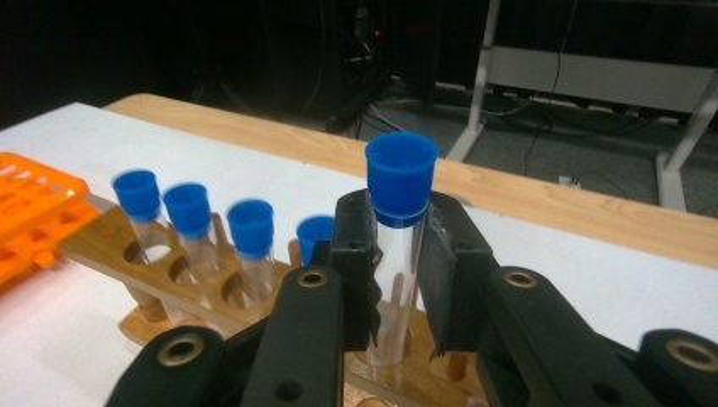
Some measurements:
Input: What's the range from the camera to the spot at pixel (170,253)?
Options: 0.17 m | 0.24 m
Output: 0.17 m
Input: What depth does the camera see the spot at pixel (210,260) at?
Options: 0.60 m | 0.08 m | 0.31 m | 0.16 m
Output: 0.16 m
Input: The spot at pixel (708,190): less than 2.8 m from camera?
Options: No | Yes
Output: Yes
